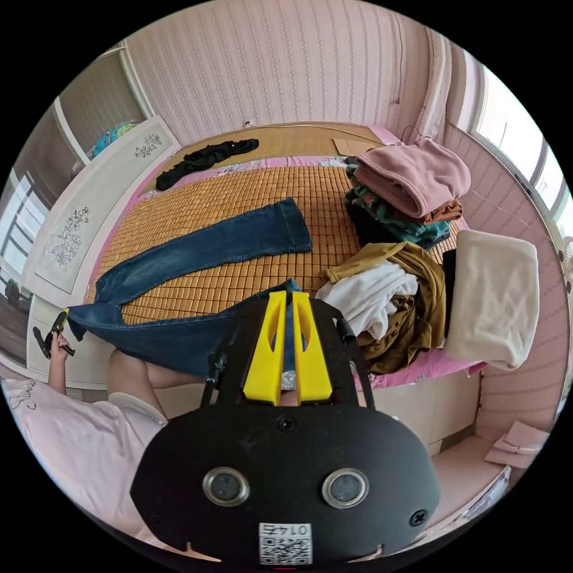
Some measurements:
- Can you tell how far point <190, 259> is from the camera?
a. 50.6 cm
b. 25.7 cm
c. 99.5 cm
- a
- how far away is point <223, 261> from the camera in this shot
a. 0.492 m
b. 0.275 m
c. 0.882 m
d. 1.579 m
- a
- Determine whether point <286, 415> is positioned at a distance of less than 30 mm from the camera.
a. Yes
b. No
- b
